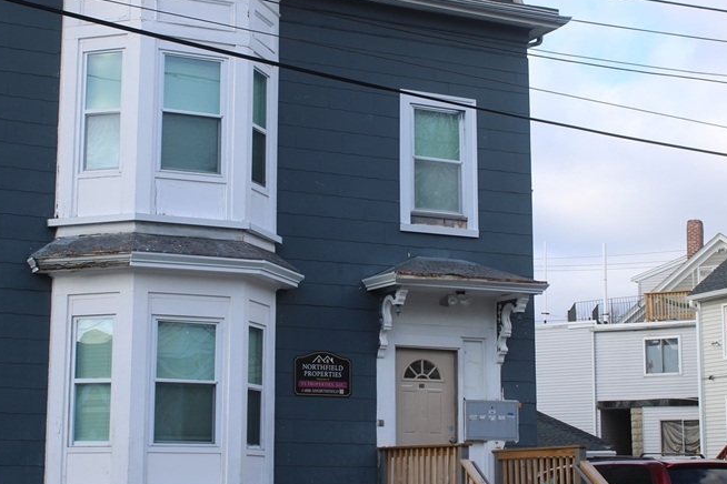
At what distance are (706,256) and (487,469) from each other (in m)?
41.0

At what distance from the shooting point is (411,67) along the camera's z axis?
17206 millimetres

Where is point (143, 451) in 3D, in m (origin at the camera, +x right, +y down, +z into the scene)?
(-2.53, 2.41, 14.18)

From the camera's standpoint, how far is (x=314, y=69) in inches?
653

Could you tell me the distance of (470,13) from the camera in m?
17.4

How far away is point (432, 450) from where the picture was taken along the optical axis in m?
14.7

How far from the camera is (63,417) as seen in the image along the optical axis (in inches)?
565

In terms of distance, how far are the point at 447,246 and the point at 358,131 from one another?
2.02 meters

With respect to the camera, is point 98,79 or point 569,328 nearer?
point 98,79

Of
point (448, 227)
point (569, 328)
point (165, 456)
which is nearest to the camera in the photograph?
point (165, 456)

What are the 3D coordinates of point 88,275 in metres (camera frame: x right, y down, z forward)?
(-3.26, 0.40, 14.55)

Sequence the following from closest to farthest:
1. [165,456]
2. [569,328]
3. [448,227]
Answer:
1. [165,456]
2. [448,227]
3. [569,328]

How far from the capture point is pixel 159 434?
14.4 metres

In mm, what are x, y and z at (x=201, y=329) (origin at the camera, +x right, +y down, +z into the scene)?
(-1948, 1051, 14785)

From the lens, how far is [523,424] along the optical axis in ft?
56.4

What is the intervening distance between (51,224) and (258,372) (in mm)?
3103

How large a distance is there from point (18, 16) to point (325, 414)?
633 centimetres

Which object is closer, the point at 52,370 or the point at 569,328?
the point at 52,370

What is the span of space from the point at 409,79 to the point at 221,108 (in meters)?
3.12

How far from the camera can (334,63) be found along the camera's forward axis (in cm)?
1669

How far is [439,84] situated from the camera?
1735cm

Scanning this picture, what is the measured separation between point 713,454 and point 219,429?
2583cm

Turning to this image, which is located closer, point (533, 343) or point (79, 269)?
point (79, 269)
